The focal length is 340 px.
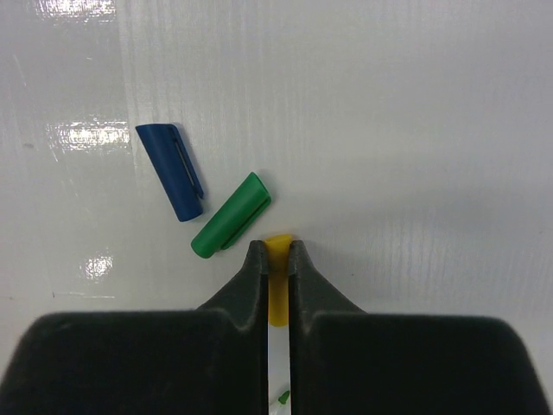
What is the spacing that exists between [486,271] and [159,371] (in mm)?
158

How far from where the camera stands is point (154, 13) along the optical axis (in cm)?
12.7

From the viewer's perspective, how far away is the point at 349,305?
8.3 centimetres

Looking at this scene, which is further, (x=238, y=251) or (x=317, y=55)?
(x=238, y=251)

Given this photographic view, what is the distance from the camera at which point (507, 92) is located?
0.13m

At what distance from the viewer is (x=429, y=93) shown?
5.16 inches

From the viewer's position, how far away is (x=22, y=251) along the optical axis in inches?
6.11

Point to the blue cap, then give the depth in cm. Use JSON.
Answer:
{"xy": [171, 172], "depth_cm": 13.4}

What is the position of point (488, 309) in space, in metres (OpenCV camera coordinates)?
(0.096, 0.045, 0.156)

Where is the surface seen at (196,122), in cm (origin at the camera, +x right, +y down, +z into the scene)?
(-3.5, -3.6, 13.7)

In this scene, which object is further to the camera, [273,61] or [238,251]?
[238,251]

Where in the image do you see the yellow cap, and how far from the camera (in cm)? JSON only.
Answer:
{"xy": [276, 247], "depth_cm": 13.5}

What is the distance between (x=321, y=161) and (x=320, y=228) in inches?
1.15

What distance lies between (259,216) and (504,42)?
0.12 metres

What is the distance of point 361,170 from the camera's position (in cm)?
14.0

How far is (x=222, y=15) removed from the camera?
0.13 m

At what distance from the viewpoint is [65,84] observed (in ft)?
0.44

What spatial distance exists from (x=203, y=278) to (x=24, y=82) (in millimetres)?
109

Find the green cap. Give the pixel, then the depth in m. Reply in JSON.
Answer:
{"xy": [231, 216], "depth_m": 0.138}
